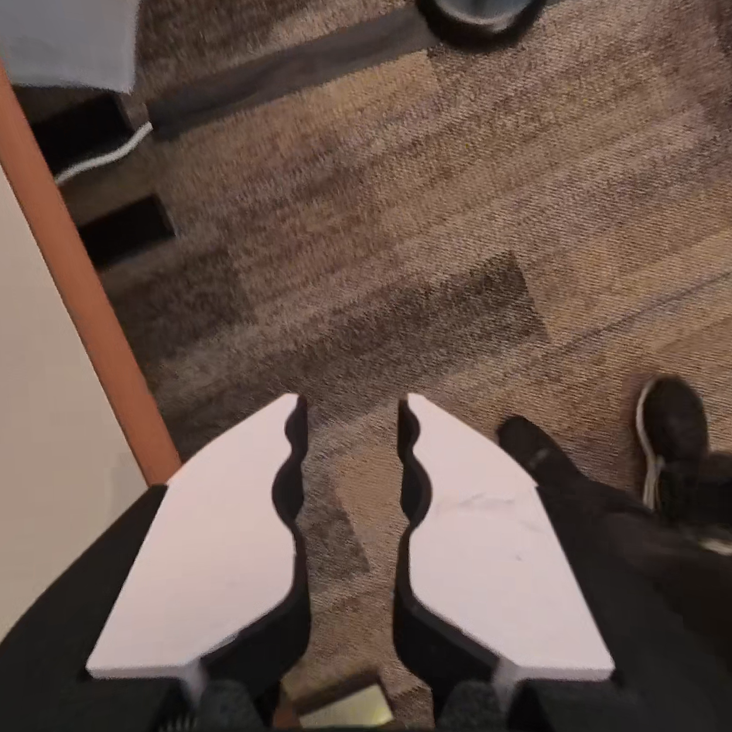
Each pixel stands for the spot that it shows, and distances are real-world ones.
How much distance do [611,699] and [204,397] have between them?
941mm

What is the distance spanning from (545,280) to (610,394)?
256 millimetres

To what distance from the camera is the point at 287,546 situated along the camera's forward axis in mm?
75

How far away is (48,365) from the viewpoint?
5.37 inches

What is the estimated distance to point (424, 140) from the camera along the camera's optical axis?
989mm

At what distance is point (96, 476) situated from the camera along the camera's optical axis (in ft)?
0.43

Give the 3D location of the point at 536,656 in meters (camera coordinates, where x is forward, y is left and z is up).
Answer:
(0.058, -0.023, -0.039)

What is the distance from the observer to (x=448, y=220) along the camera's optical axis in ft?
3.19

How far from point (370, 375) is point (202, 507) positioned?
0.85 metres

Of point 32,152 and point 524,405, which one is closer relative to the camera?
point 32,152

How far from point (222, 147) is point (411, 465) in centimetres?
102.5

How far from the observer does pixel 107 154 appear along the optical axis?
3.128 feet

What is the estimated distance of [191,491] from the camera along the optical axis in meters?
0.09

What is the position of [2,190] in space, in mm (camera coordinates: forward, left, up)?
(143, 105, 48)

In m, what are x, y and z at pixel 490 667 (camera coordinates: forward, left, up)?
(0.058, -0.017, -0.041)

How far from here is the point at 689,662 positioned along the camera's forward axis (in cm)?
5.9

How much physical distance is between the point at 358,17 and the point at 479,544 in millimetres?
1152

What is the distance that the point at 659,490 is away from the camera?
0.86 meters

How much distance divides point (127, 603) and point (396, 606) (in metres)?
0.04
